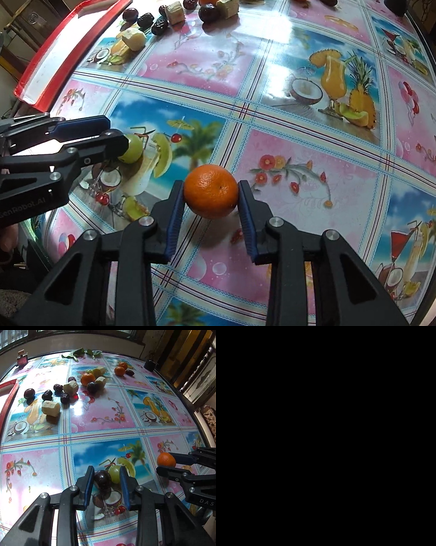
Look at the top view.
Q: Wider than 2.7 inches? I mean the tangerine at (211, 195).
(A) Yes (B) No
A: (B) No
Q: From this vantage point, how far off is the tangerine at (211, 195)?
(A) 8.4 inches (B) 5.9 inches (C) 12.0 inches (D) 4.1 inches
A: (D) 4.1 inches
